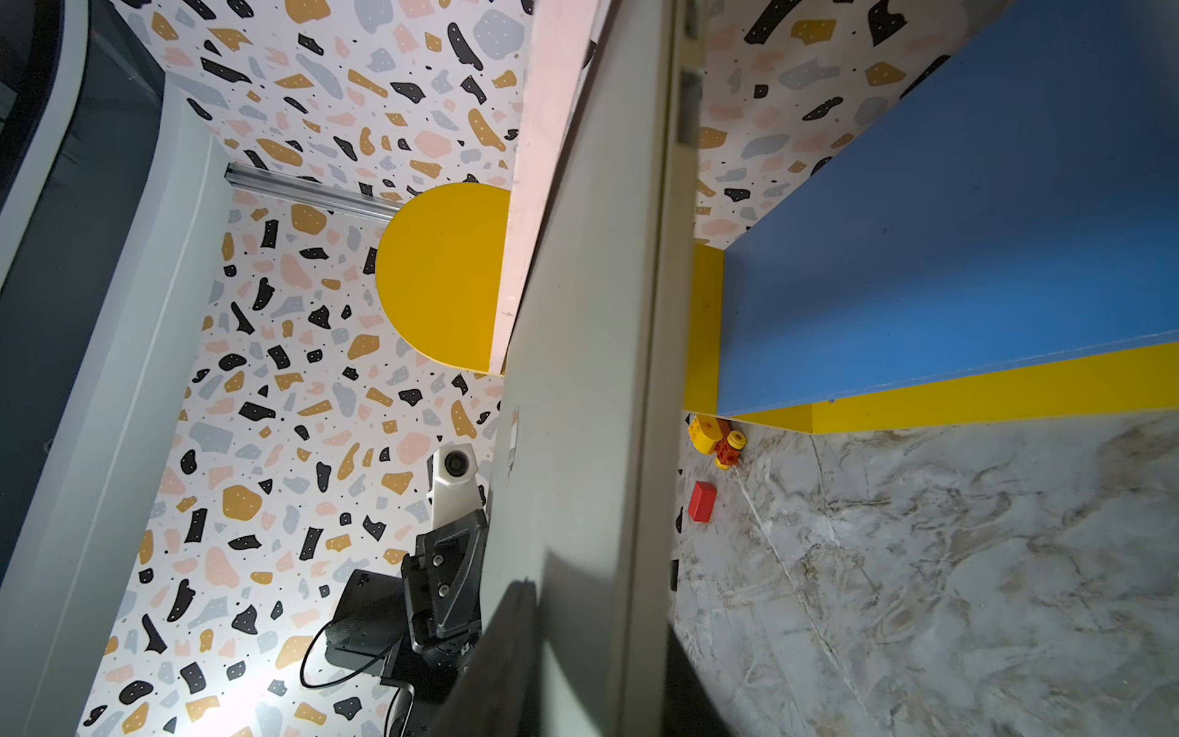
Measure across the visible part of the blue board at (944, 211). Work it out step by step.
Physical size: about 19.6 cm
Endpoints: (922, 82), (972, 374)
Size in the image = sqrt((972 - 922)^2 + (374 - 82)^2) = 296 px
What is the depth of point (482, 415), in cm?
82.9
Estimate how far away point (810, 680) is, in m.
0.466
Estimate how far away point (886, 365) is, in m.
0.284
